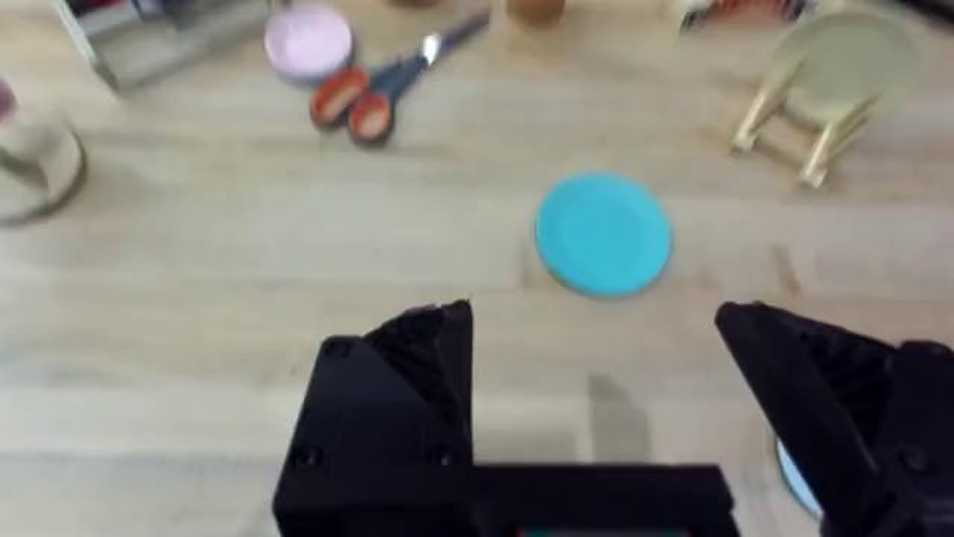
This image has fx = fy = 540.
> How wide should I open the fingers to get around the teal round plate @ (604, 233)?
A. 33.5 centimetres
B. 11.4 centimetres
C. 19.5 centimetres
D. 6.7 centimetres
B
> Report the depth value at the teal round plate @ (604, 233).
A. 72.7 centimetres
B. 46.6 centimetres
B
